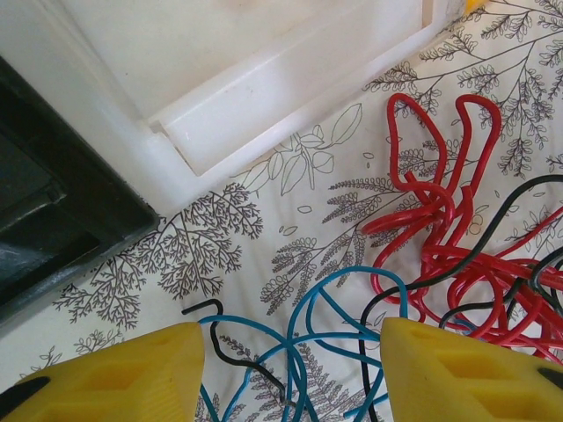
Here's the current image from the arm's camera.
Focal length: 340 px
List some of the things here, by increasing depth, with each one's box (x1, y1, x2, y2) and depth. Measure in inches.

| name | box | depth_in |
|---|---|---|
| black cable | [439, 278, 526, 329] | 4.7 |
| red cable | [362, 93, 563, 362] | 5.1 |
| black cable | [181, 298, 295, 407] | 5.1 |
| white plastic tray | [0, 0, 465, 213] | 5.1 |
| blue cable | [305, 288, 381, 368] | 5.1 |
| blue cable | [222, 332, 373, 422] | 5.2 |

